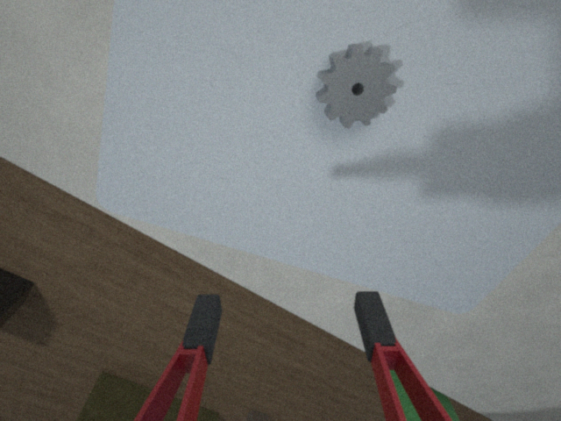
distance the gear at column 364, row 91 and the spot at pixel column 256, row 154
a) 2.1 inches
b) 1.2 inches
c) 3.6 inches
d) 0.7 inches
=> c
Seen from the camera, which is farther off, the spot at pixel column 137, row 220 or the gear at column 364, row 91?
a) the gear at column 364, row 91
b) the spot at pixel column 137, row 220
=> b
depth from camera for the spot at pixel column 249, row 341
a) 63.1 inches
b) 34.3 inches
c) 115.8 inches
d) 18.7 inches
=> a
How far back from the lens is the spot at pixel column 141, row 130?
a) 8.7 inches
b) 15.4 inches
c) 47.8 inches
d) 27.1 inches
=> a
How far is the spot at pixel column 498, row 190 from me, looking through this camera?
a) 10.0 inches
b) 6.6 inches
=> a
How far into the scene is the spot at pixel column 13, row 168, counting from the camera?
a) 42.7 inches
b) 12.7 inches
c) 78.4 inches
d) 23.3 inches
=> a
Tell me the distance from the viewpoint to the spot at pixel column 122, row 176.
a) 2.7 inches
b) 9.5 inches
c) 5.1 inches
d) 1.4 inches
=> b
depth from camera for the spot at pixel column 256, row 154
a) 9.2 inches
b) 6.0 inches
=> a
